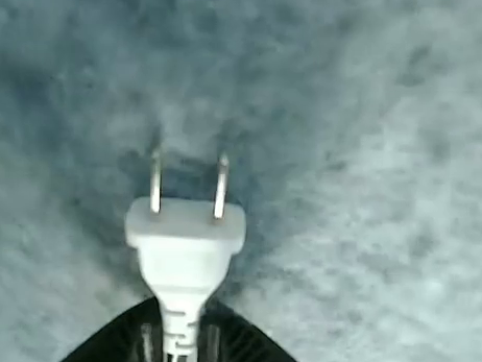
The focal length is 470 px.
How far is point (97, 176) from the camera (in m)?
0.105
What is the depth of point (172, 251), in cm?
9.7
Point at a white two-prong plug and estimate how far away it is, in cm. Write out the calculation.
Location: (187, 240)
Edge pixels: (125, 222), (226, 269)
Apparent size = √((226 - 125)² + (269 - 222)²) = 111 px
Real size ≈ 2.4 cm
Distance = focal length × real size / apparent size = 470 × 2.4 / 111 = 10.2 cm
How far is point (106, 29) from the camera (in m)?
0.084
